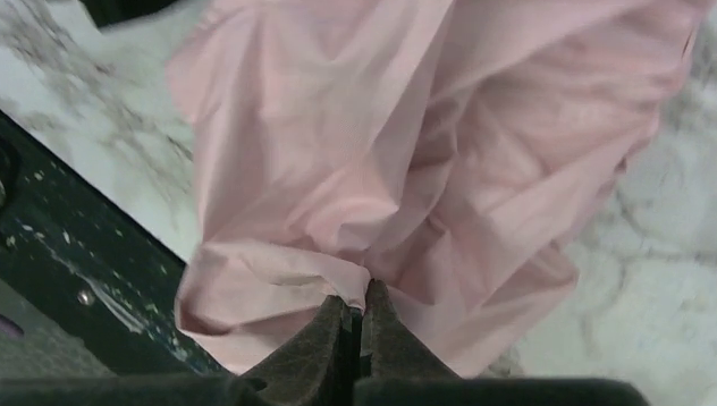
Tell me the distance from the viewpoint to pixel (343,284).
133 mm
What is the distance between pixel (496,2) and pixel (108,369), measured point to point?
378 mm
Which is farther away in this picture, pixel (108,369) or pixel (173,108)?
pixel (108,369)
Depth check: which is nearer the camera, pixel (77,197) or pixel (233,49)?
pixel (233,49)
What is the distance between the camera and pixel (496,2)?
144 mm
